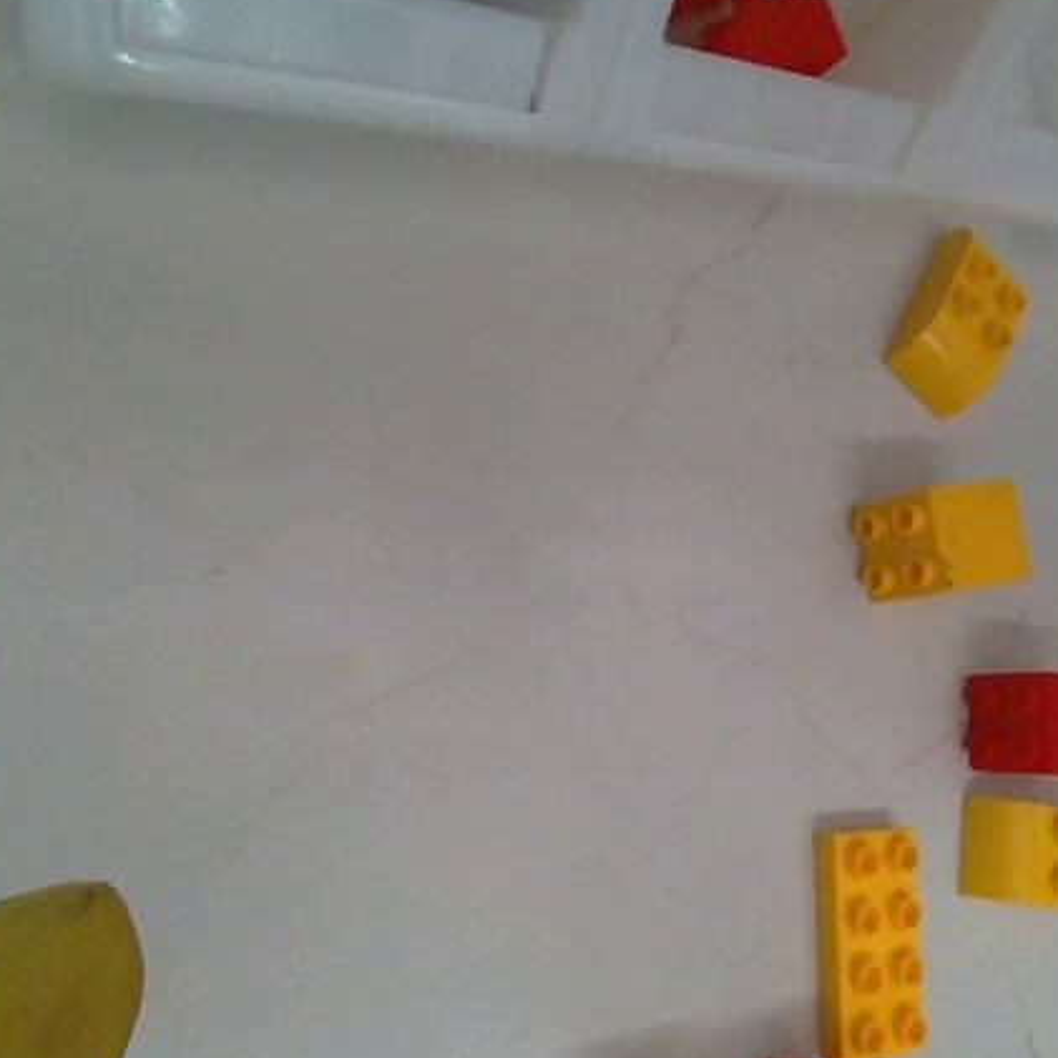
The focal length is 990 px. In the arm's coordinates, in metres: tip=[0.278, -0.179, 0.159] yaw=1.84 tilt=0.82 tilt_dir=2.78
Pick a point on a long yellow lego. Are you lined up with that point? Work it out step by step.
Long yellow lego: pixel (870, 910)
Where the gripper would land if it went straight down: (280, 834)
Offset right in the image ≈ 0.162 m
Offset up in the image ≈ -0.029 m
Image right, in the arm's axes = (cos(yaw), sin(yaw)) = (cos(1.84), sin(1.84)) = (-0.266, 0.964)
Image up, in the arm's axes = (-sin(yaw), cos(yaw)) = (-0.964, -0.266)
Move = offset right * image right + offset up * image up = 0.162 * (-0.266, 0.964) + (-0.029) * (-0.964, -0.266) = (-0.015, 0.164) m
New position = tip + move = (0.278, -0.179) + (-0.015, 0.164) = (0.263, -0.015) m
Length of the move = sqrt((-0.015)^2 + 0.164^2) = 0.165 m
Lined up (within 0.02 m)? 0.165 >= 0.02, so no
